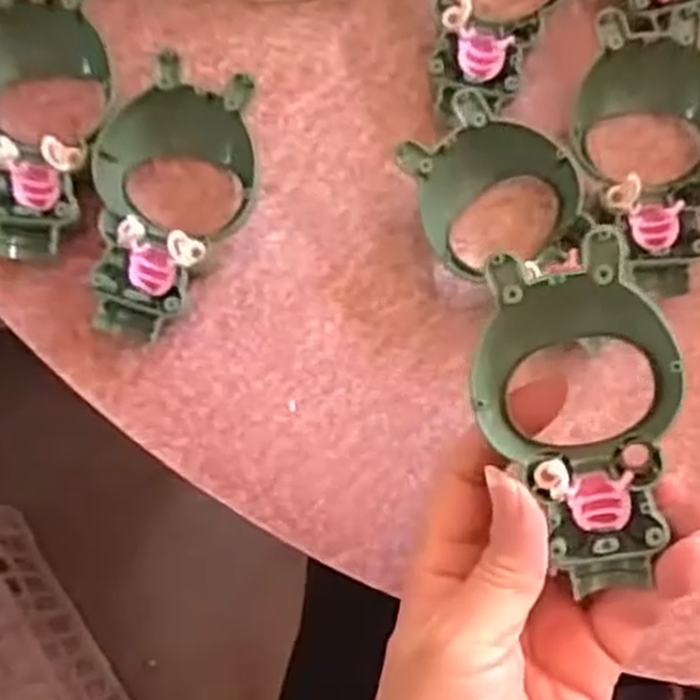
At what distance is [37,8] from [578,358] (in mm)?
243

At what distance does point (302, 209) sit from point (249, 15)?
82mm

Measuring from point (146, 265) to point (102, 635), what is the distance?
90.7cm

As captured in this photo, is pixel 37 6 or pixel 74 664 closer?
pixel 37 6

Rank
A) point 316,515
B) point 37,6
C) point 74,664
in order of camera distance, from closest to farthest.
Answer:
point 316,515 → point 37,6 → point 74,664

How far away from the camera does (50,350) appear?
0.34m

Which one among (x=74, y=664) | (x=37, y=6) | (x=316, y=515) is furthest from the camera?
(x=74, y=664)

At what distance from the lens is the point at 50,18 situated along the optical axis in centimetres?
35.1

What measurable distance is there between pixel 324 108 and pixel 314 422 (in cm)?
12.6

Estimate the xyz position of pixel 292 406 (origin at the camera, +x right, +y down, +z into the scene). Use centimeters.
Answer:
(-2.1, 2.3, 32.2)

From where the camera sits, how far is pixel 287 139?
346 mm

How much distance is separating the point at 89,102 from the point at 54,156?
1.40 inches

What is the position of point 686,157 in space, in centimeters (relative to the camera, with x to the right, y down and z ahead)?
(13.5, -7.5, 32.8)

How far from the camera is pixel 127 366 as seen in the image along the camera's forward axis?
13.18 inches

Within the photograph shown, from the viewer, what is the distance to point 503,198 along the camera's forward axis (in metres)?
0.33

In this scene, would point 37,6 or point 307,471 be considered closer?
point 307,471

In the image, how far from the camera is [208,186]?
0.34 m

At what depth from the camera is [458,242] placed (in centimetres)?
33.1

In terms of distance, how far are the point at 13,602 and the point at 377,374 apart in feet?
2.62

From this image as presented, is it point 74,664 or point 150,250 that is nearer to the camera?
point 150,250

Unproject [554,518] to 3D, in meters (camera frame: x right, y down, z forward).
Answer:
(0.062, 0.050, 0.234)

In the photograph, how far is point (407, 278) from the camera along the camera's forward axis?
33.0 centimetres

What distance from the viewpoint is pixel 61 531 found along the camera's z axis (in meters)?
1.10
